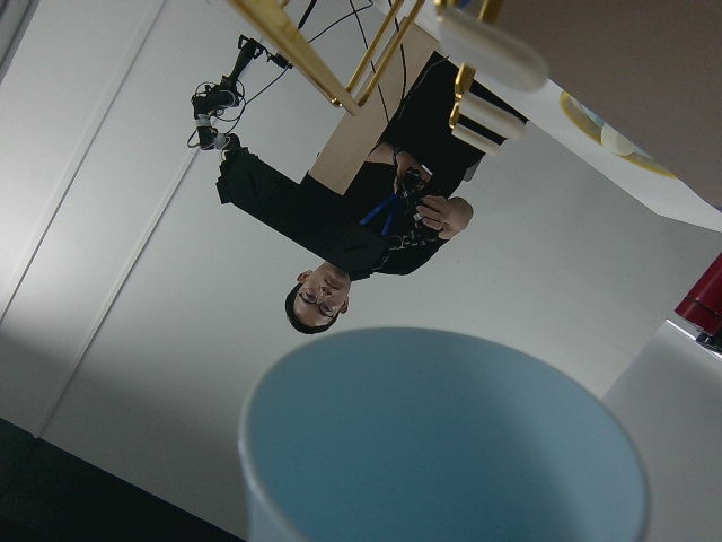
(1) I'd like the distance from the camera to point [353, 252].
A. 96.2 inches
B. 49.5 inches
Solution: B. 49.5 inches
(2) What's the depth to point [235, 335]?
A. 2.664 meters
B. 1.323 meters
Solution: A. 2.664 meters
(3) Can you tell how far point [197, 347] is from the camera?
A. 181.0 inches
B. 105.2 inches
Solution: B. 105.2 inches
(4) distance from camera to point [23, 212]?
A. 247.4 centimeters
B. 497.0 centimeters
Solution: A. 247.4 centimeters
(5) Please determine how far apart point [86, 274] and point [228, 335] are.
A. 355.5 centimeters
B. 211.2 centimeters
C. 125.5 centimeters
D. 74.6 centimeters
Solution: D. 74.6 centimeters
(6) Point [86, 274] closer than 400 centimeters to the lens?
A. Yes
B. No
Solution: A. Yes
